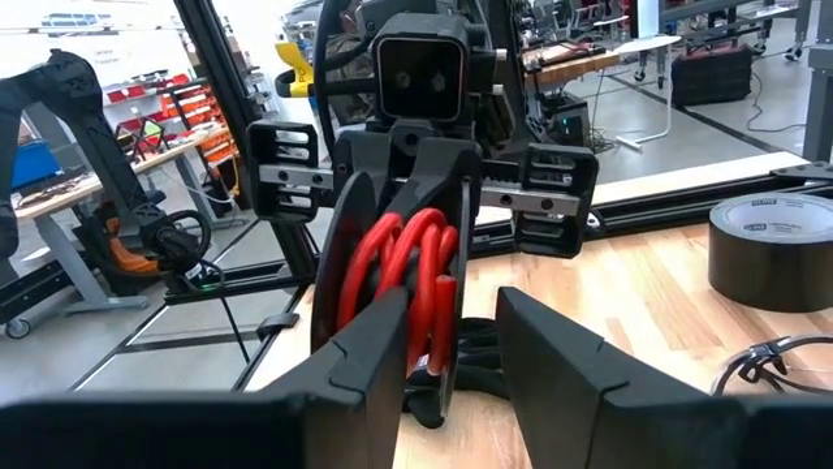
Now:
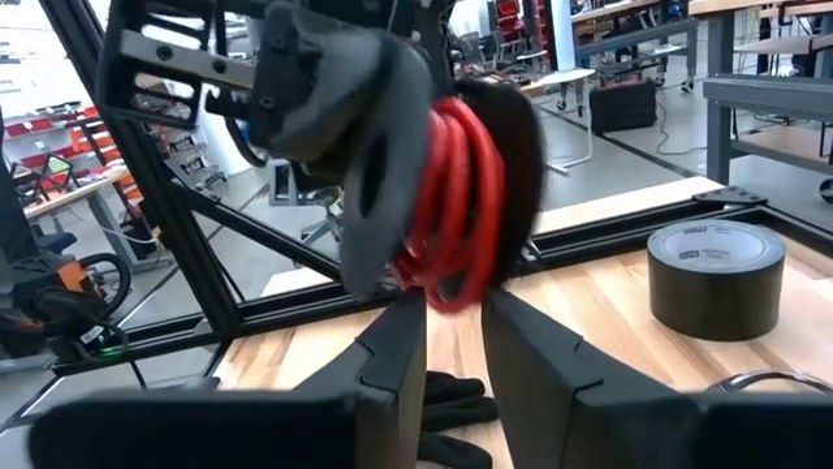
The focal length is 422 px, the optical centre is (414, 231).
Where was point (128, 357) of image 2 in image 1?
[223, 293]
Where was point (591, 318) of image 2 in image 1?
[646, 285]
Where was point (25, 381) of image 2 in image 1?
[127, 316]
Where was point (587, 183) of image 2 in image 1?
[660, 157]
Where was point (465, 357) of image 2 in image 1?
hidden
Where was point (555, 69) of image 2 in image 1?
[635, 37]
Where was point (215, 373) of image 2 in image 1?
[295, 310]
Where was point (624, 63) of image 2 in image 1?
[717, 28]
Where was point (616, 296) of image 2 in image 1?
[674, 265]
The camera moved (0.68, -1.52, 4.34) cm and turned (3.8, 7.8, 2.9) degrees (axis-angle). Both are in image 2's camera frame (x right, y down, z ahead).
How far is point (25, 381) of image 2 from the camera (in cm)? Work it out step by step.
Same point in image 1: (127, 316)
Lens distortion: small
Corrected for the turn = (127, 316) rotated by (-3.8, -7.8, -2.9) degrees = (34, 375)
Disparity in x = 34 - 25 = 9 px, too small to triangulate
Depth by eye: about 225.2 cm
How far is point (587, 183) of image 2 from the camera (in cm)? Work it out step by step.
Same point in image 1: (660, 157)
Lens distortion: small
Corrected for the turn = (660, 157) rotated by (-3.8, -7.8, -2.9) degrees = (583, 179)
Disparity in x = 583 - 587 = -4 px, too small to triangulate
Depth by eye: about 290.2 cm
